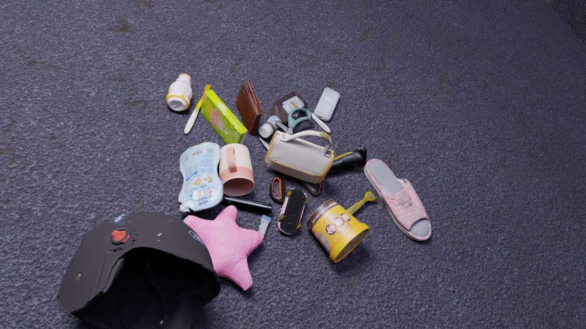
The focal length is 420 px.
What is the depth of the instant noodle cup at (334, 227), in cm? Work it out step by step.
Opposite edges: (314, 210), (353, 249)
Physical span ≈ 13.4 cm
Span in the image = √((353 − 314)² + (249 − 210)²) = 55 px
Depth = focal length × physical span / span in the image = 420 × 13.4 / 55 = 102.3 cm
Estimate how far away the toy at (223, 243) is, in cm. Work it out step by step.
Opposite edges: (197, 216), (243, 290)
Physical span ≈ 19.0 cm
Span in the image = √((243 − 197)² + (290 − 216)²) = 87 px
Depth = focal length × physical span / span in the image = 420 × 19.0 / 87 = 91.7 cm
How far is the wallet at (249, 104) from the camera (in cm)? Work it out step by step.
Opposite edges: (240, 87), (257, 132)
Physical span ≈ 13.2 cm
Span in the image = √((257 − 240)² + (132 − 87)²) = 48 px
Depth = focal length × physical span / span in the image = 420 × 13.2 / 48 = 115.5 cm
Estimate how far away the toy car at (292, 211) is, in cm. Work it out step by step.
Opposite edges: (300, 189), (285, 234)
Physical span ≈ 11.6 cm
Span in the image = √((300 − 285)² + (234 − 189)²) = 47 px
Depth = focal length × physical span / span in the image = 420 × 11.6 / 47 = 103.7 cm
